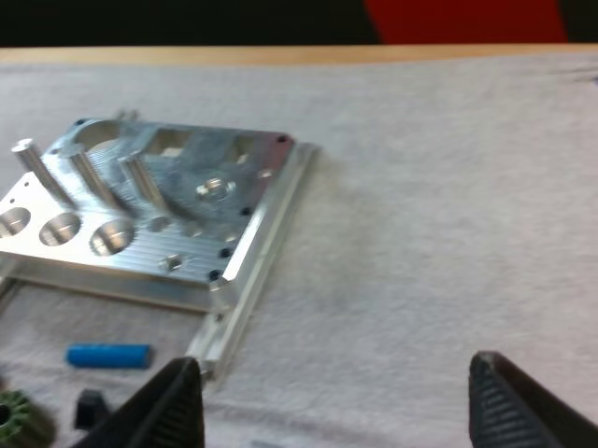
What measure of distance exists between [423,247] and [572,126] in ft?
0.70

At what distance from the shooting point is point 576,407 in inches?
14.96

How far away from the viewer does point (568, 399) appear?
15.14 inches

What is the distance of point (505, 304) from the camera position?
0.44 meters

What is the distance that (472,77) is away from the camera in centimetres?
64.1

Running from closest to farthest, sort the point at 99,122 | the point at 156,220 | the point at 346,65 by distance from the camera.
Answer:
the point at 156,220
the point at 99,122
the point at 346,65

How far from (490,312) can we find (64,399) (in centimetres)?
33.0

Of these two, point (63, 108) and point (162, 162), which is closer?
point (162, 162)

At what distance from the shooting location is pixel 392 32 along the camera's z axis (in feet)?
3.32

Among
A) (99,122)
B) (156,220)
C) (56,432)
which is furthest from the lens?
(99,122)

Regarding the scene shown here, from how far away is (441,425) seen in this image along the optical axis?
384mm

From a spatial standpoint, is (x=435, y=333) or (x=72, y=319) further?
(x=72, y=319)

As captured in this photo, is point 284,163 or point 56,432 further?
point 284,163

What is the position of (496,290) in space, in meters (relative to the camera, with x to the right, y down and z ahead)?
(0.149, 0.046, 0.448)

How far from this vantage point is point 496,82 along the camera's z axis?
24.79 inches

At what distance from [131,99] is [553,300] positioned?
0.53 meters

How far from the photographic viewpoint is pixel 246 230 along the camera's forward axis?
1.481 feet

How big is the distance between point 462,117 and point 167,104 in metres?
0.34

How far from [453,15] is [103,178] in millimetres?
698

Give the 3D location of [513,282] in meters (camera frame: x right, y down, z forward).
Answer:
(0.164, 0.039, 0.452)

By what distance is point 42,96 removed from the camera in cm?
73.7

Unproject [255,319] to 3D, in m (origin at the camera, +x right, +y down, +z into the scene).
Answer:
(-0.041, 0.070, 0.460)

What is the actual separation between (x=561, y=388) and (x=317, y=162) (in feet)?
1.00
